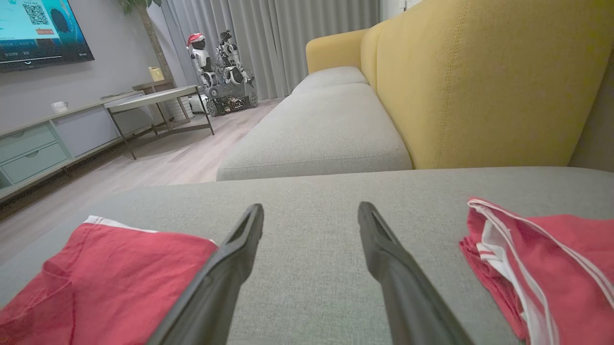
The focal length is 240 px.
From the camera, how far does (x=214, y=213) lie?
0.384 m

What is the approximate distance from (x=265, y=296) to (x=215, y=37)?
4155 mm

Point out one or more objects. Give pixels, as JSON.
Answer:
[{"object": "wall screen", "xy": [38, 28]}, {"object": "low cabinet", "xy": [34, 144]}]

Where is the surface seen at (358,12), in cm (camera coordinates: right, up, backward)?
(66.1, 236.3, -304.3)

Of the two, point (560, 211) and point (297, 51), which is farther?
point (297, 51)

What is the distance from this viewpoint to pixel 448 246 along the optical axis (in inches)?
9.89

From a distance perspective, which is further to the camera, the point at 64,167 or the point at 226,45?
the point at 226,45

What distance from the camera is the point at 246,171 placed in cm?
66.0

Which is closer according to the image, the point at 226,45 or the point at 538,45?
the point at 538,45

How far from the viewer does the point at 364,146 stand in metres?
0.620

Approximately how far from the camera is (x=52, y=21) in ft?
6.240

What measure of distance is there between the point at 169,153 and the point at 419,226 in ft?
7.390

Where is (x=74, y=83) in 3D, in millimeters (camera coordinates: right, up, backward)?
(-2229, 1042, -2146)

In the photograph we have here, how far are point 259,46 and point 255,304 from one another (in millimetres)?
3924

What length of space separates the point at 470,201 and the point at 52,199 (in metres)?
2.440

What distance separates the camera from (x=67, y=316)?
193mm

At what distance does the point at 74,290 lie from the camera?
0.205 meters

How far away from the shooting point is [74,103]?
7.011ft
